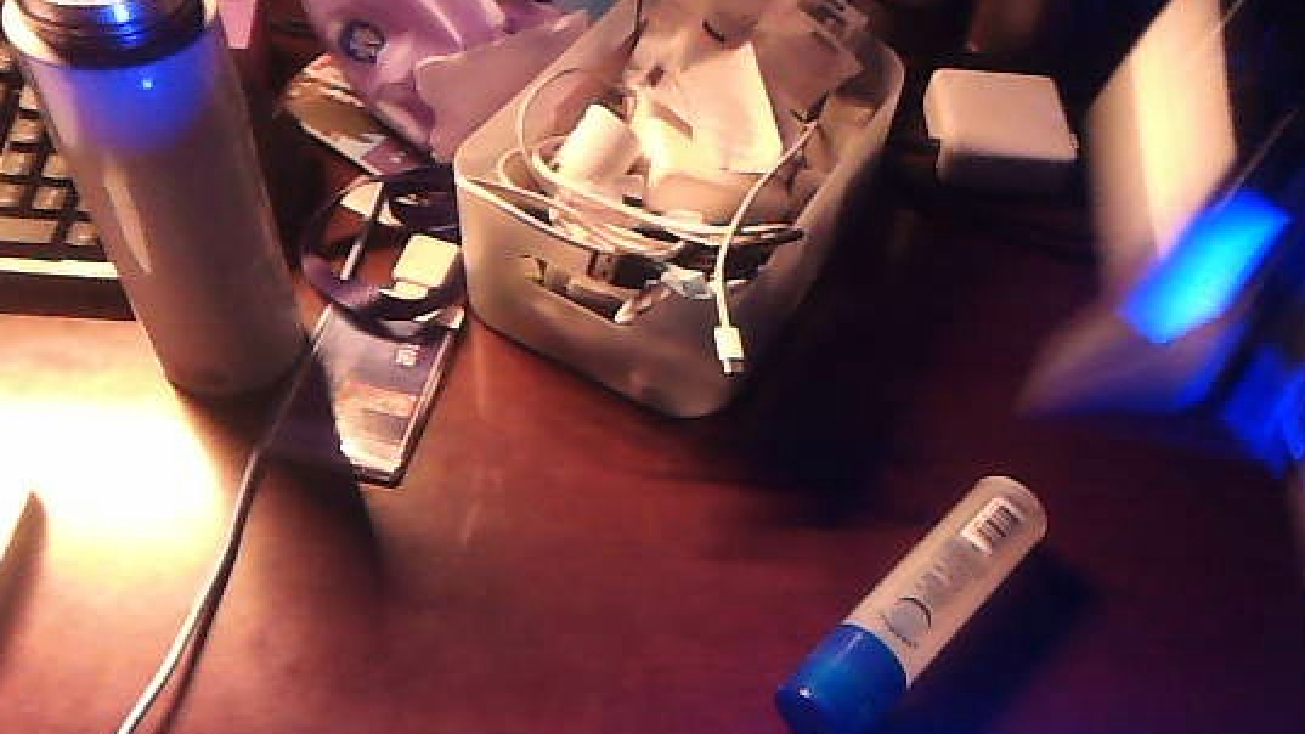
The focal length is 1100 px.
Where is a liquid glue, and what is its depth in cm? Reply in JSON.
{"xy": [868, 662], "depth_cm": 43.5}
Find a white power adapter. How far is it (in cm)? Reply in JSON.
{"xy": [997, 125], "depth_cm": 65.2}
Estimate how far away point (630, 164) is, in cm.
54.0
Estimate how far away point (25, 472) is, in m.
0.471
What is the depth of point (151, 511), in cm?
47.0
